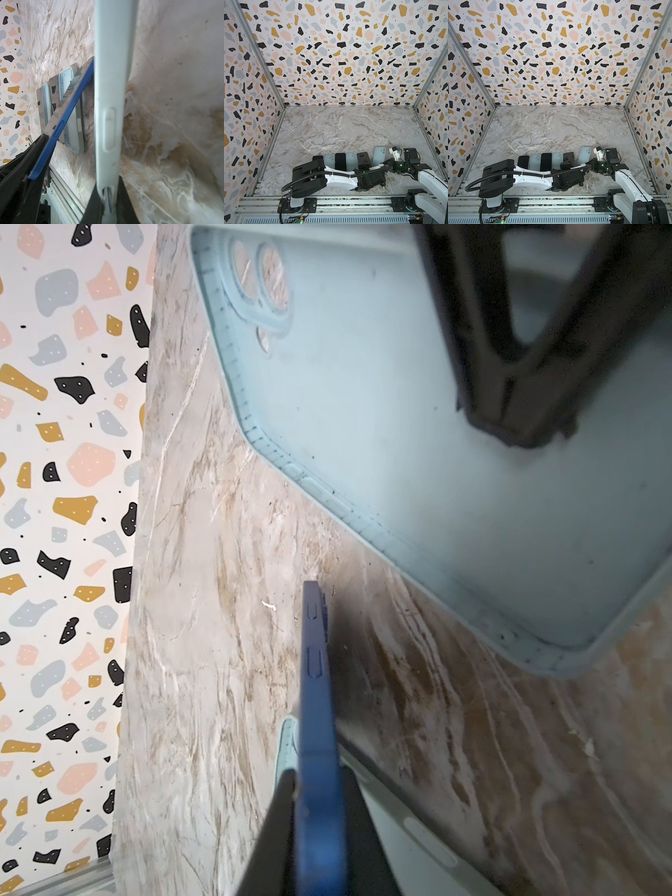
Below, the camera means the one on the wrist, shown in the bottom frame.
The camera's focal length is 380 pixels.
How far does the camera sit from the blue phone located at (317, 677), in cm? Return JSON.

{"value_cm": 10}

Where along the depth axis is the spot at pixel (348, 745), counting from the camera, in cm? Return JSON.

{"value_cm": 18}

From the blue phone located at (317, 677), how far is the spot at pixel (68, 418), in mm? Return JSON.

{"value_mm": 574}

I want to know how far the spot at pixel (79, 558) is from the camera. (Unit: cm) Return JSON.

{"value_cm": 54}

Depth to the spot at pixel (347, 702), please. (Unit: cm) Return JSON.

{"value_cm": 19}

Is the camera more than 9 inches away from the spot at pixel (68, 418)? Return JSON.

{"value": true}

